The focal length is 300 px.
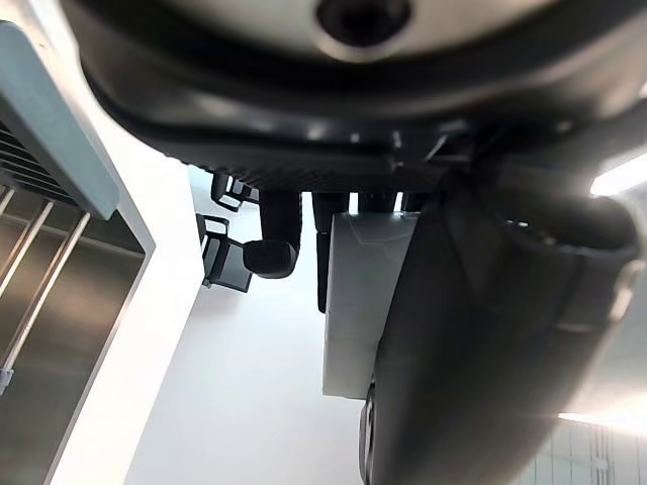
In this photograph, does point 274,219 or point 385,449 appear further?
point 274,219

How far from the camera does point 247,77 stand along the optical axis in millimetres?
43

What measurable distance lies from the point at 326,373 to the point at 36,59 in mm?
197

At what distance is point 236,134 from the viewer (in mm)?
49

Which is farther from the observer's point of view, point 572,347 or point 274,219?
point 274,219

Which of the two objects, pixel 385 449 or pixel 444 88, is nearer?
pixel 444 88

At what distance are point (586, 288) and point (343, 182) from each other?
52mm

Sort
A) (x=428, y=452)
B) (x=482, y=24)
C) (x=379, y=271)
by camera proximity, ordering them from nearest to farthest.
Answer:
(x=482, y=24) < (x=428, y=452) < (x=379, y=271)

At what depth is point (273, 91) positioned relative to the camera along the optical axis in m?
0.043

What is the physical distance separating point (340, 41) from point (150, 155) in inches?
17.32

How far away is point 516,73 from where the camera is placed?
39 mm

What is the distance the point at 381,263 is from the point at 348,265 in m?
0.011

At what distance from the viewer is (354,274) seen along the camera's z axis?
9.7cm

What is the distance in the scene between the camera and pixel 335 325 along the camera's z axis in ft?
0.322

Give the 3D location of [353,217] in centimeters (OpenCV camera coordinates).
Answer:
(0.5, -1.4, 10.6)

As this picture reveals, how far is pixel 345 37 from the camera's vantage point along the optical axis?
4.0 centimetres

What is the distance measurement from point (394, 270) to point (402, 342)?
3.5cm

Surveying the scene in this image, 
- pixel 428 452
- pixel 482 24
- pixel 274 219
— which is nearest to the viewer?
pixel 482 24

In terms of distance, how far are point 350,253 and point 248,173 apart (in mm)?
44

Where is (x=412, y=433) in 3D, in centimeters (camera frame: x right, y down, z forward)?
(1.5, 3.6, 6.2)

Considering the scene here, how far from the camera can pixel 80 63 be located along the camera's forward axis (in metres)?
0.046

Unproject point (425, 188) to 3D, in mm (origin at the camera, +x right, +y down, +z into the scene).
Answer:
(20, -16, 69)

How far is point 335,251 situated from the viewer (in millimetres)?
100
